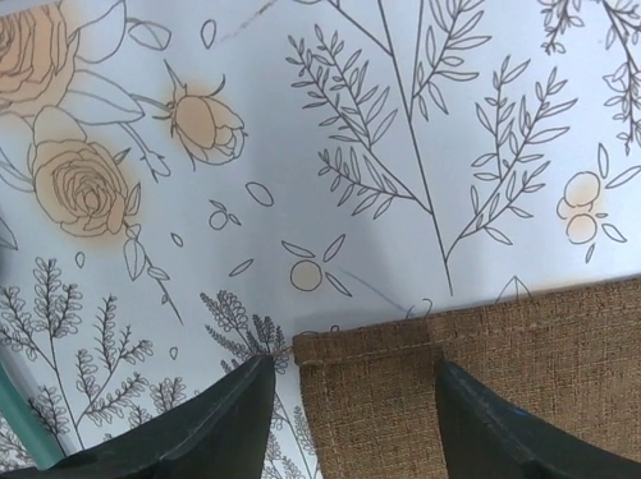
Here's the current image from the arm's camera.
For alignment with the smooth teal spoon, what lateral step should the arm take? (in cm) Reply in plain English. Probably 10.5 centimeters left.
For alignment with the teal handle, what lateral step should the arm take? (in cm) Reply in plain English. Probably 10.2 centimeters left.
